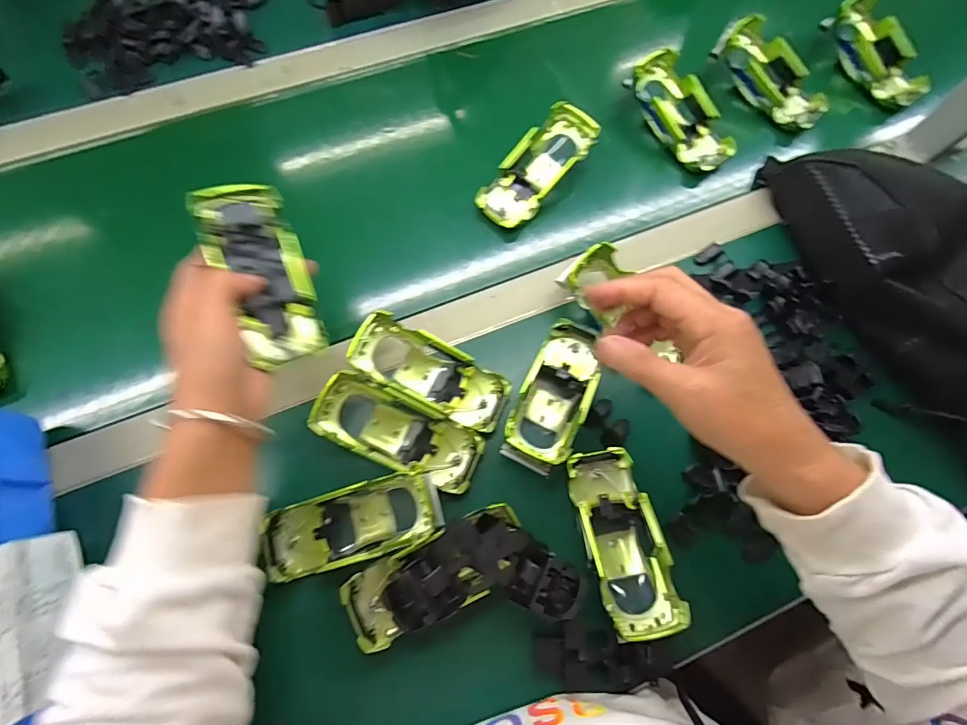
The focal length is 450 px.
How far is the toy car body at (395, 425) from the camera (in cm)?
36.2
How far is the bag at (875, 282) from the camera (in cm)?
40.0
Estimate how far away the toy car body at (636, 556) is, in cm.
34.4
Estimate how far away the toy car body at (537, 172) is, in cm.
45.4
